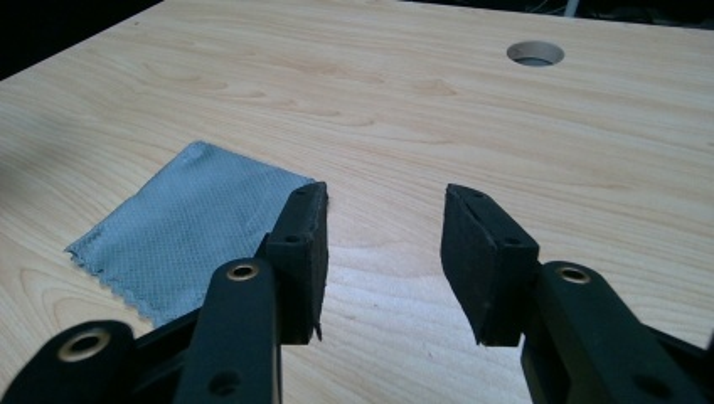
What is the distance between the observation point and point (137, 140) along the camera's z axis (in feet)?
1.051

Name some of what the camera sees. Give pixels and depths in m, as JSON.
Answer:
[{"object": "cloth", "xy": [189, 231], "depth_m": 0.238}]

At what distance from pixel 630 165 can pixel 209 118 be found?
1.076ft

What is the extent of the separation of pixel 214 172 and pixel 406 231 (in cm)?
14.6

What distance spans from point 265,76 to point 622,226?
12.73 inches

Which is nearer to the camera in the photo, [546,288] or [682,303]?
[546,288]

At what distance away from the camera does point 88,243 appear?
236 mm

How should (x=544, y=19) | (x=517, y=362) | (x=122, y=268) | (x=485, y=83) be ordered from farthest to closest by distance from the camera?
(x=544, y=19)
(x=485, y=83)
(x=122, y=268)
(x=517, y=362)

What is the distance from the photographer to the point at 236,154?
0.898 ft

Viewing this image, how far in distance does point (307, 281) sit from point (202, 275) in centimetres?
16.3

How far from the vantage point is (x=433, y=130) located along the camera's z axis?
0.921ft

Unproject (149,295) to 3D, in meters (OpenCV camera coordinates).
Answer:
(-0.119, 0.054, 0.208)

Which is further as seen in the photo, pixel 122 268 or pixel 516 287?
pixel 122 268

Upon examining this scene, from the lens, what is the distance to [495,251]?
72mm

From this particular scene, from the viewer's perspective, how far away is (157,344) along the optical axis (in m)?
0.063

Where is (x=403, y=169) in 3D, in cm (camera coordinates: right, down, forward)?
(3.3, -2.3, 25.6)

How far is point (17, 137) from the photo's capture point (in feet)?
1.138

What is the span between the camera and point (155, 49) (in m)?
0.446
